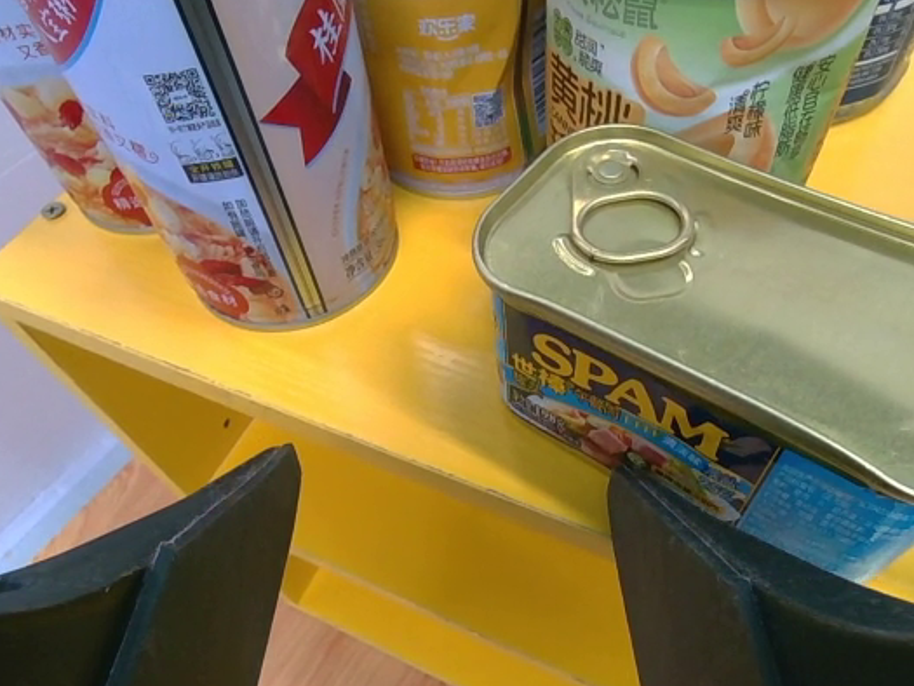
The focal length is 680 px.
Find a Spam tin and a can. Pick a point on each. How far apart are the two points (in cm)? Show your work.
Spam tin: at (735, 333), depth: about 11.7 cm
Can: at (244, 138), depth: about 14.1 cm
Gap in the image plane: about 10.1 cm
Depth gap = 14.1 - 11.7 = 2.4 cm
Distance = sqrt(gap in the image plane^2 + depth gap^2) = sqrt(10.1^2 + 2.4^2) = 10.4 cm
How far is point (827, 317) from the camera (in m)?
0.117
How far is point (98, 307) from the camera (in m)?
0.204
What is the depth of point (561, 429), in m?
0.154
